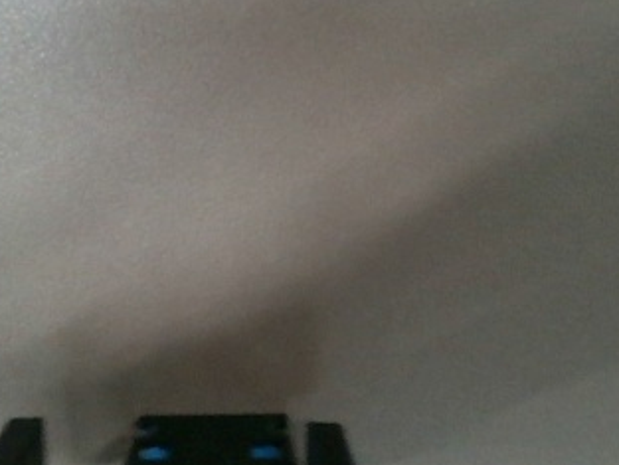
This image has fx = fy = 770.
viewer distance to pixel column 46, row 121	0.15 meters.
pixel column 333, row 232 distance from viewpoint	0.16 meters.
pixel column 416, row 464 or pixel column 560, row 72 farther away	Pixel column 416, row 464.
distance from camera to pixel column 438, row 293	0.16 meters.
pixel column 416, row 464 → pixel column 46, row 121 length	0.11 meters.
